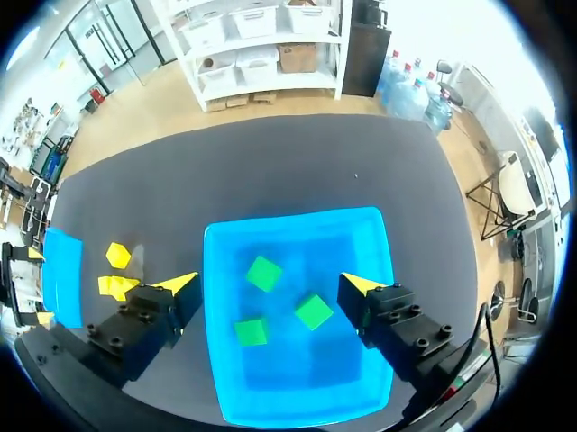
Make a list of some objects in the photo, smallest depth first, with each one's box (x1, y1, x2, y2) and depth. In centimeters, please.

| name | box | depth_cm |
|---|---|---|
| yellow block | [343, 273, 387, 296] | 8.7 |
| green cube | [296, 294, 334, 330] | 16.6 |
| green cube | [234, 318, 267, 346] | 17.0 |
| green cube | [246, 256, 282, 292] | 19.7 |
| large water bottle | [388, 79, 429, 121] | 82.2 |
| large water bottle | [381, 63, 411, 107] | 89.0 |
| white storage bin | [197, 53, 237, 88] | 98.7 |
| white storage bin | [236, 46, 279, 85] | 101.1 |
| cardboard box | [279, 43, 316, 73] | 106.0 |
| white metal shelf | [202, 67, 336, 101] | 115.8 |
| cardboard box | [253, 91, 278, 104] | 127.6 |
| cardboard box | [226, 94, 249, 108] | 129.8 |

